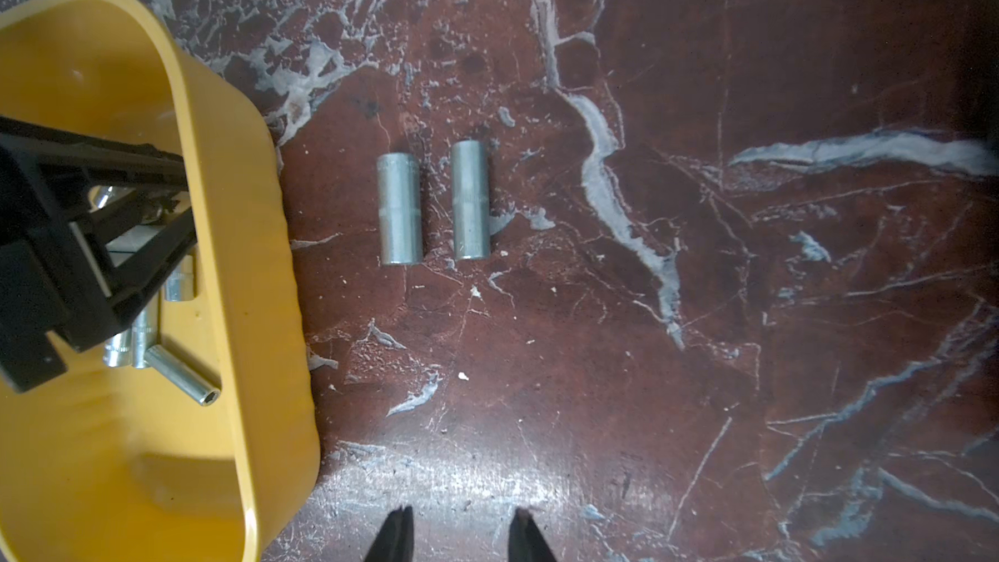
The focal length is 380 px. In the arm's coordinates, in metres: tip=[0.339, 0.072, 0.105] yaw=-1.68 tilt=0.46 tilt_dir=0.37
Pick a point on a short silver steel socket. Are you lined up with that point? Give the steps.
Short silver steel socket: at (163, 361)
Where the gripper would land: (501, 413)
Gap right in the image ≈ -0.197 m
Gap up in the image ≈ 0.018 m
Image right, in the arm's axes = (cos(yaw), sin(yaw)) = (cos(-1.68), sin(-1.68)) = (-0.109, -0.994)
Image up, in the arm's axes = (-sin(yaw), cos(yaw)) = (0.994, -0.109)
Move = gap right * image right + gap up * image up = -0.197 * (-0.109, -0.994) + 0.018 * (0.994, -0.109) = (0.039, 0.194) m
New position = tip + move = (0.339, 0.072) + (0.039, 0.194) = (0.378, 0.266) m
Length of the move = sqrt(0.039^2 + 0.194^2) = 0.198 m
Lined up (within 0.02 m)? 0.198 >= 0.02, so no
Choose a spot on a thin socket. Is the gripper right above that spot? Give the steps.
Thin socket: at (396, 166)
Where the gripper would land: (501, 413)
Gap right in the image ≈ -0.046 m
Gap up in the image ≈ 0.109 m
Image right, in the arm's axes = (cos(yaw), sin(yaw)) = (cos(-1.68), sin(-1.68)) = (-0.109, -0.994)
Image up, in the arm's axes = (-sin(yaw), cos(yaw)) = (0.994, -0.109)
Move = gap right * image right + gap up * image up = -0.046 * (-0.109, -0.994) + 0.109 * (0.994, -0.109) = (0.113, 0.034) m
New position = tip + move = (0.339, 0.072) + (0.113, 0.034) = (0.452, 0.106) m
Length of the move = sqrt(0.113^2 + 0.034^2) = 0.118 m
Lined up (within 0.02 m)? 0.118 >= 0.02, so no
